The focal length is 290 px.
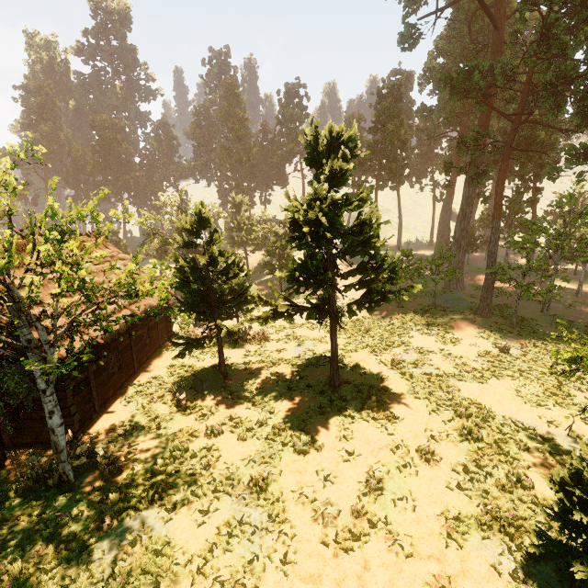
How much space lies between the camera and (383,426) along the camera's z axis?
1150 centimetres

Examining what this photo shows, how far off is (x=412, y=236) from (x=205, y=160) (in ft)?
163

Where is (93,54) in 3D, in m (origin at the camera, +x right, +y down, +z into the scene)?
(-47.54, -56.68, 69.62)

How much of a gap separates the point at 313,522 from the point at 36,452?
1063 cm

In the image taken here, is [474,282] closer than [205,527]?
No

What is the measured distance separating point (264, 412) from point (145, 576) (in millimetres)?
6403

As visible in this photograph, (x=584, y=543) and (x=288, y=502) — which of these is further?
(x=288, y=502)

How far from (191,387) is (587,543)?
1444cm

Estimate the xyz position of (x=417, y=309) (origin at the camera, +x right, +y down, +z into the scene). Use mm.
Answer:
(10928, 1341, 26000)

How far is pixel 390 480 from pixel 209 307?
34.2 ft

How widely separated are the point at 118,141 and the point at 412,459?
240 feet

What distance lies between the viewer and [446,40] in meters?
37.2

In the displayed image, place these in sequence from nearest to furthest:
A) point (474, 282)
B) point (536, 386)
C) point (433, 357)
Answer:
point (536, 386) < point (433, 357) < point (474, 282)

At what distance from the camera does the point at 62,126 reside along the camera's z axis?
2400 inches

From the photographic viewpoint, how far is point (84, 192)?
61.2 metres

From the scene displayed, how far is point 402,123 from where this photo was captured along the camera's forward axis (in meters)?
40.2

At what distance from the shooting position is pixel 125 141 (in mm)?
64500

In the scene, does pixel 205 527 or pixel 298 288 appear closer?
pixel 205 527

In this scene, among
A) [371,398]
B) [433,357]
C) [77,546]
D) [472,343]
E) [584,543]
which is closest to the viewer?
[584,543]

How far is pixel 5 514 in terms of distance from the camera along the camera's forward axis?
344 inches

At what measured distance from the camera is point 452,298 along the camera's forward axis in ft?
88.6

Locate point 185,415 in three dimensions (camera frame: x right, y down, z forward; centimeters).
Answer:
(-484, 542, 1308)

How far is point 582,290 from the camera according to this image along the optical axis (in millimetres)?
30297
